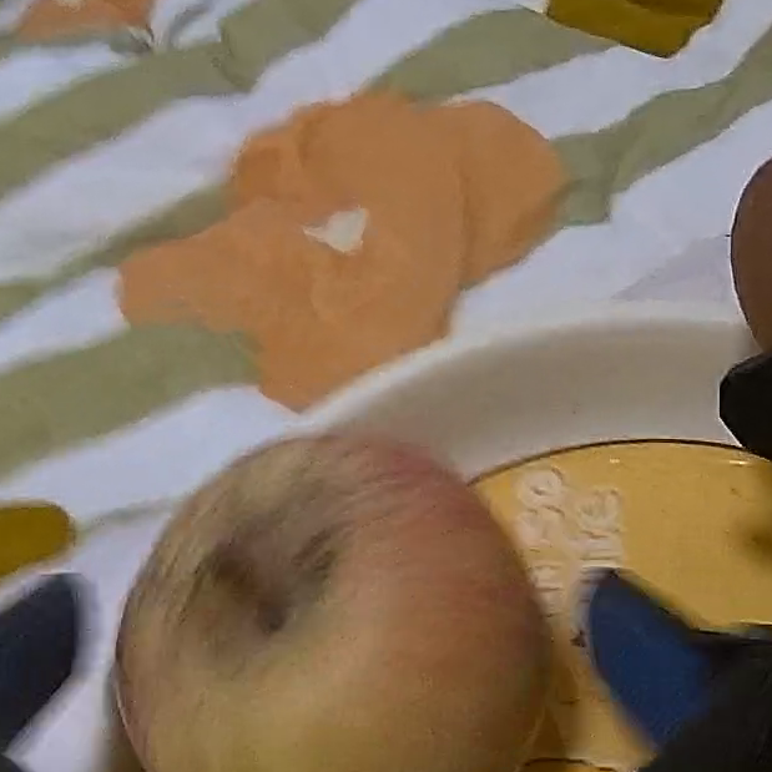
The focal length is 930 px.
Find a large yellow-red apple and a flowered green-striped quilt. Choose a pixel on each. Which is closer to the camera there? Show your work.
Large yellow-red apple: at (333, 650), depth ≈ 12.4 cm
Flowered green-striped quilt: at (402, 81), depth ≈ 61.8 cm
Depths: 12.4 < 61.8
Answer: large yellow-red apple
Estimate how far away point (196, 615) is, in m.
0.136
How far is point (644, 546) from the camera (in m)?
0.184
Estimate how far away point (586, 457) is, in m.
0.199
